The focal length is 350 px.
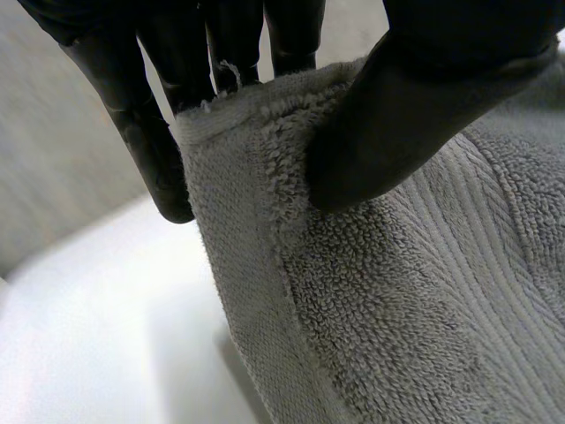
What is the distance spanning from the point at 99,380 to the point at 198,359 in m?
0.09

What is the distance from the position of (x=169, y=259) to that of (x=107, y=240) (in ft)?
0.54

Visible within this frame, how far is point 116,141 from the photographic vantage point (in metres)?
0.55

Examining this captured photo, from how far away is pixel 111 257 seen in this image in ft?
1.54

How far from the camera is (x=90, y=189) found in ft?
1.82

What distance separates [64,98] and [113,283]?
11.37 inches

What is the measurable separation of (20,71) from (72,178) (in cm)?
15.7

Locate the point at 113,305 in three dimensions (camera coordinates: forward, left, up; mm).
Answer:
(375, 185, -98)

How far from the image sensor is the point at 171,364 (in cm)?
28.0

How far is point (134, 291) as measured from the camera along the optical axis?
0.38 m

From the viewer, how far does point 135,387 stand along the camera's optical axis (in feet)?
0.90

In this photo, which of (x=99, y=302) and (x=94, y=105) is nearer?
(x=99, y=302)

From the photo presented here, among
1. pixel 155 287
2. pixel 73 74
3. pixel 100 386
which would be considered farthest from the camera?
pixel 73 74

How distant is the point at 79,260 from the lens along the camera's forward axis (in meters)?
0.50

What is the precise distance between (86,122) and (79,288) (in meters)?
0.25

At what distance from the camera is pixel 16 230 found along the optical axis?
0.52 metres

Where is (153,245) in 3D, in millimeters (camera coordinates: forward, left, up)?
(456, 172, -40)

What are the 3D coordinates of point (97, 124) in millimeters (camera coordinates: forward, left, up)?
(528, 285, 140)

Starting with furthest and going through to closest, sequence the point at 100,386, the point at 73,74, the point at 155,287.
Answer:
the point at 73,74, the point at 155,287, the point at 100,386

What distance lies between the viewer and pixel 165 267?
402 mm

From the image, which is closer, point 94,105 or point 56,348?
point 56,348

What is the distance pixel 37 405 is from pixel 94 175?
35.3 cm

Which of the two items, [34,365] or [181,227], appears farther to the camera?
[181,227]
